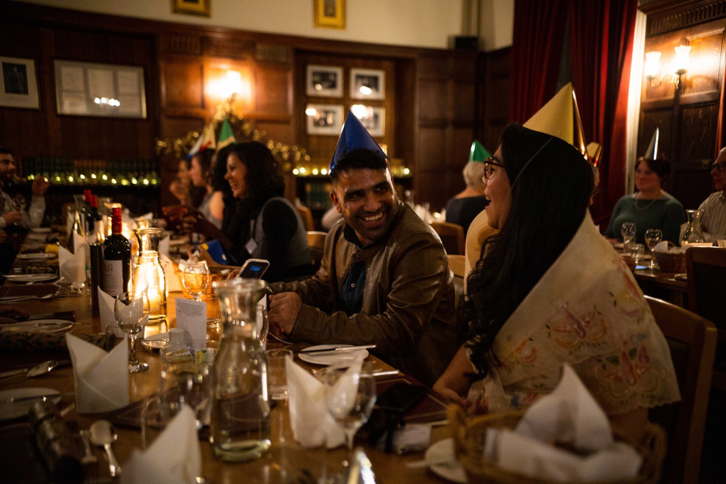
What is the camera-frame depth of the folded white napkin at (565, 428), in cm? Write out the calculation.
Edge pixels: (556, 387), (633, 478)
Actual span across the line of sight ≈ 14.6 cm
Apparent span = sqrt((633 - 556)^2 + (478 - 387)^2) = 119 px
Focal length ≈ 530 px
Depth = focal length * actual span / apparent span = 530 * 14.6 / 119 = 65.0 cm
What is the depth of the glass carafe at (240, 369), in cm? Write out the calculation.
Edge pixels: (240, 277), (240, 460)
Actual span across the line of sight ≈ 30.2 cm
Apparent span = 460 - 277 = 183 px
Depth = focal length * actual span / apparent span = 530 * 30.2 / 183 = 87.5 cm
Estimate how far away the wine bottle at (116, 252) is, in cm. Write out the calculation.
Edge pixels: (118, 207), (114, 298)
Actual span across the line of sight ≈ 29.4 cm
Apparent span = sqrt((118 - 114)^2 + (298 - 207)^2) = 91 px
Depth = focal length * actual span / apparent span = 530 * 29.4 / 91 = 171.2 cm
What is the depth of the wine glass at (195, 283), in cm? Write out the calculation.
Edge pixels: (199, 261), (199, 301)
Actual span across the line of sight ≈ 13.5 cm
Apparent span = 301 - 261 = 40 px
Depth = focal length * actual span / apparent span = 530 * 13.5 / 40 = 178.9 cm
